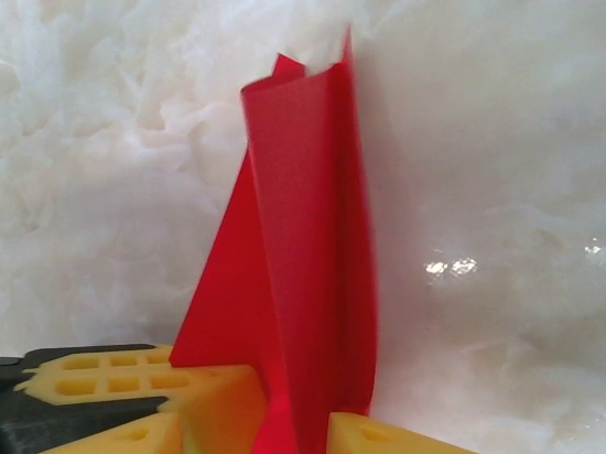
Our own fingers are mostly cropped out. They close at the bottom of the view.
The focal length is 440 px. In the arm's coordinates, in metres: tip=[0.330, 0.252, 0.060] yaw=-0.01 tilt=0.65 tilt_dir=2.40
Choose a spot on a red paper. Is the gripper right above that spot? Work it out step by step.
Red paper: pixel (247, 322)
Going straight down, the gripper lands at: (333, 376)
Error right in the image ~ -0.015 m
Error up in the image ~ 0.020 m
Image right, in the arm's axes = (cos(yaw), sin(yaw)) = (cos(-0.01), sin(-0.01)) = (1.000, -0.010)
Image up, in the arm's axes = (-sin(yaw), cos(yaw)) = (0.010, 1.000)
Move = error right * image right + error up * image up = -0.015 * (1.000, -0.010) + 0.020 * (0.010, 1.000) = (-0.015, 0.020) m
Target = tip + move = (0.330, 0.252) + (-0.015, 0.020) = (0.315, 0.272) m
Length of the move = sqrt((-0.015)**2 + 0.020**2) = 0.025 m
Lined up (within 0.02 m)? 0.025 >= 0.02, so no
